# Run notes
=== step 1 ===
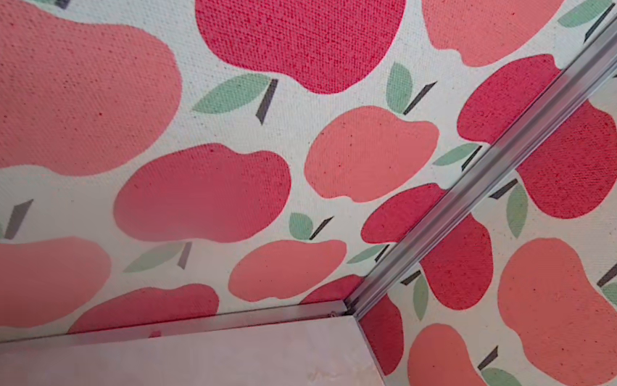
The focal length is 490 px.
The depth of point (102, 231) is 46.9 cm.
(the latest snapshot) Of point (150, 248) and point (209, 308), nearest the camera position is point (150, 248).
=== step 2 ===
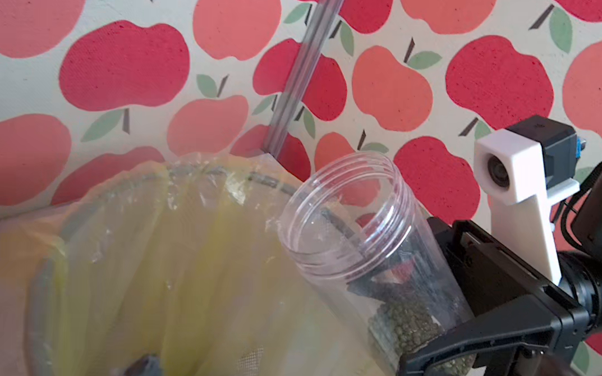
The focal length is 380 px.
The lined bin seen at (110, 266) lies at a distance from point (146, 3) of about 38.5 cm.
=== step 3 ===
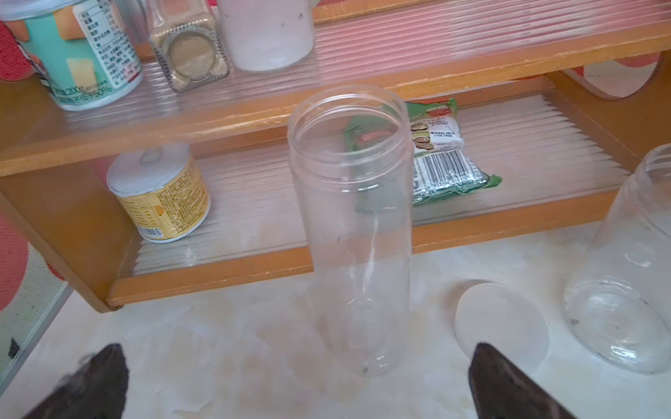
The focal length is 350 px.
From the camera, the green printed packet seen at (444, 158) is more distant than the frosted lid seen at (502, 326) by 4.5 cm.
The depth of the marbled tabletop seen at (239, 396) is 25.0 cm.
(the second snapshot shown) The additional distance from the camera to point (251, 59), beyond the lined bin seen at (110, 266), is 46.1 cm.
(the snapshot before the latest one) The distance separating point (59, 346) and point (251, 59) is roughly 61.2 cm.
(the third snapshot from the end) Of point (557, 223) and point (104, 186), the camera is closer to point (104, 186).
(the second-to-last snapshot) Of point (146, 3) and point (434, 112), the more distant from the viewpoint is point (434, 112).
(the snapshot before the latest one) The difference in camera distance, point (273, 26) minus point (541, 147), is 54.9 cm.
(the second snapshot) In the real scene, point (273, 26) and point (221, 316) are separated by 53.3 cm, point to point.
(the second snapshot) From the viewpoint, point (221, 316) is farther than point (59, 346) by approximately 15.8 cm.
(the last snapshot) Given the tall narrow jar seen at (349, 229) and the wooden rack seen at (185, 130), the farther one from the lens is the wooden rack.
